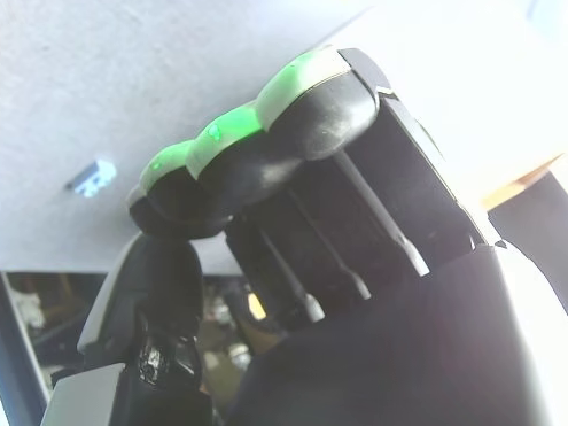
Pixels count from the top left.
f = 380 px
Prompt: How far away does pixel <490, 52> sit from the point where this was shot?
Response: 10.2 inches

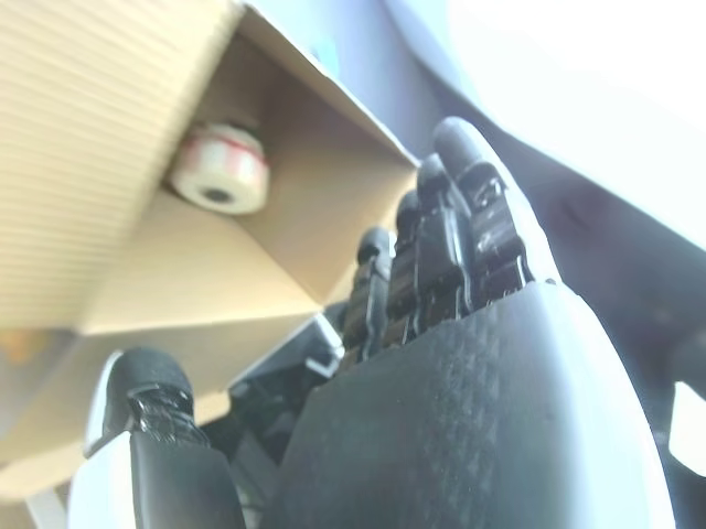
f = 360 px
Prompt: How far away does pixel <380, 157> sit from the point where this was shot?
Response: 11.1 inches

